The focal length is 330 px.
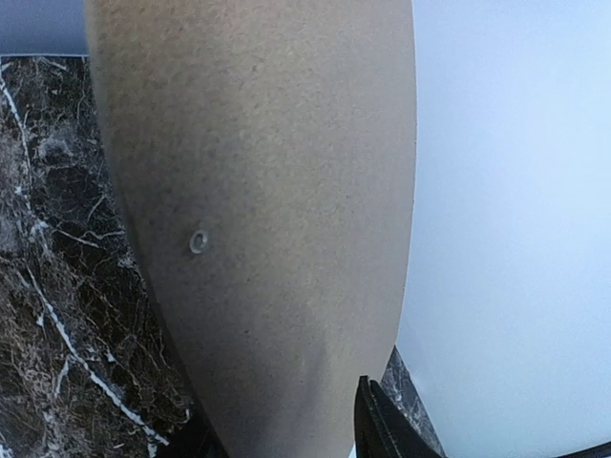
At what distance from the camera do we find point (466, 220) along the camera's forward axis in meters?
0.546

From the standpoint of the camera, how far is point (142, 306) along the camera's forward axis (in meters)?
0.294

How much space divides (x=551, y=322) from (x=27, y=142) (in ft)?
2.805

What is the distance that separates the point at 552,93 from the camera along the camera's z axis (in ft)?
1.334

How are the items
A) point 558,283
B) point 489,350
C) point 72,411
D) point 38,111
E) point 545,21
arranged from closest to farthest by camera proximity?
point 72,411
point 38,111
point 545,21
point 558,283
point 489,350

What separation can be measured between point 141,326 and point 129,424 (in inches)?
3.76

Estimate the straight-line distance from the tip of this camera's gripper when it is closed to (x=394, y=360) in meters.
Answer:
0.598

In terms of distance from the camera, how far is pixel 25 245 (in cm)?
22.1

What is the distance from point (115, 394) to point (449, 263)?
22.64 inches

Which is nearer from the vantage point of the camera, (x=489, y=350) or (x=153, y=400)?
(x=153, y=400)

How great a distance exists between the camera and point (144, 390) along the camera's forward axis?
25.6cm

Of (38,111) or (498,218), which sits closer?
(38,111)

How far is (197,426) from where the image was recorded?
66 mm

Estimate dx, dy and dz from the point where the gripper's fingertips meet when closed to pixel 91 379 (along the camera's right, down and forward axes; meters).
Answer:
(-0.177, 0.077, 0.130)

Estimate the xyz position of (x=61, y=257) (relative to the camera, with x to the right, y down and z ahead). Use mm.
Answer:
(-215, 25, 246)

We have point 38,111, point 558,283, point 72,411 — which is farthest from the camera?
point 558,283

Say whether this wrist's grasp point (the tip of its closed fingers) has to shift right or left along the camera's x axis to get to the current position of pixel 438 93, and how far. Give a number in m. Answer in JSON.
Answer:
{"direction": "right", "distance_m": 0.254}

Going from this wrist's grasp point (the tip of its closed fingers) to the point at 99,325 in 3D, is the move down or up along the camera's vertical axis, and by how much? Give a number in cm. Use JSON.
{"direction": "down", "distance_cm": 3.5}

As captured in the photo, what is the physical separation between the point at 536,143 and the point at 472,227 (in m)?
0.196

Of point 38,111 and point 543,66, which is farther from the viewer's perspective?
point 543,66

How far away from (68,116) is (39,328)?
0.764ft

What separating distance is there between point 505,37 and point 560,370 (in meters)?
0.664

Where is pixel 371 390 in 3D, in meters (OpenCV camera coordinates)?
(0.021, 0.045, 0.083)

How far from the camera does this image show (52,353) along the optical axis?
0.207 meters

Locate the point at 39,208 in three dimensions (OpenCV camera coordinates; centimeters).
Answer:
(-24.2, -2.0, 24.3)

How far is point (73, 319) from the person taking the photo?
0.770 feet

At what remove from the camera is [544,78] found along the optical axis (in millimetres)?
406
